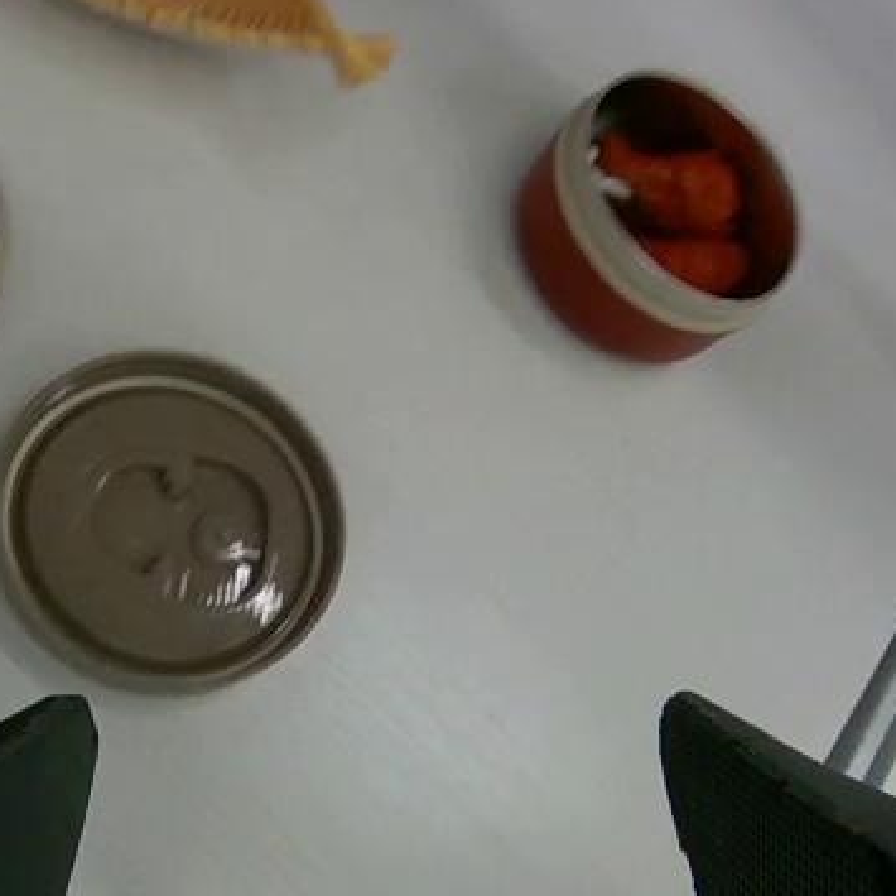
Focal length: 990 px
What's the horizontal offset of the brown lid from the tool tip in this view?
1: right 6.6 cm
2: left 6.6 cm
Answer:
2
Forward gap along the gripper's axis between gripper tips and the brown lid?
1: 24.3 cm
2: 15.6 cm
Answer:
2
